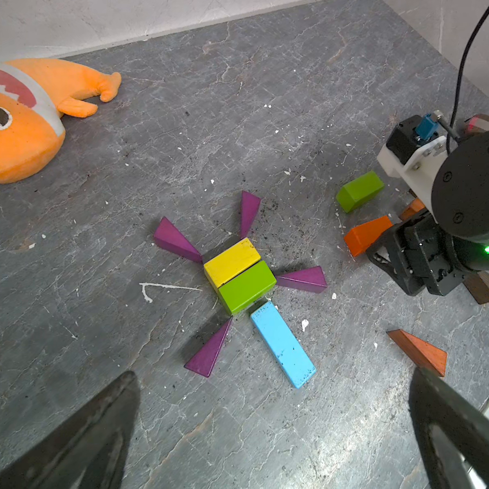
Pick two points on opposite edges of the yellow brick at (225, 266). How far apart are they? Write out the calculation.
Real size ≈ 6.1 cm
Edge pixels: (208, 278), (254, 247)
Apparent size = √((254 − 208)² + (278 − 247)²) = 55 px
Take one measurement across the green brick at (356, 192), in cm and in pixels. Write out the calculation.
Real size ≈ 6.7 cm
Edge pixels: (339, 203), (379, 178)
Apparent size = √((379 − 339)² + (203 − 178)²) = 47 px
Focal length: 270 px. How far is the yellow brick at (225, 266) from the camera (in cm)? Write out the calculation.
Distance from the camera = focal length × real size ÷ apparent size = 270 × 6.1 ÷ 55 = 29.9 cm
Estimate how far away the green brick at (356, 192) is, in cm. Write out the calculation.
Distance from the camera = focal length × real size ÷ apparent size = 270 × 6.7 ÷ 47 = 38.5 cm
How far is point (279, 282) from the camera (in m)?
0.322
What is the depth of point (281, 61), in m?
0.507
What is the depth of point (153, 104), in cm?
41.2
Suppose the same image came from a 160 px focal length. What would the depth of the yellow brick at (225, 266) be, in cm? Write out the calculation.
Distance from the camera = focal length × real size ÷ apparent size = 160 × 6.1 ÷ 55 = 17.7 cm
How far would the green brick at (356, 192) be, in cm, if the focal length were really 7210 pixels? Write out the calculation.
Distance from the camera = focal length × real size ÷ apparent size = 7210 × 6.7 ÷ 47 = 1027.8 cm
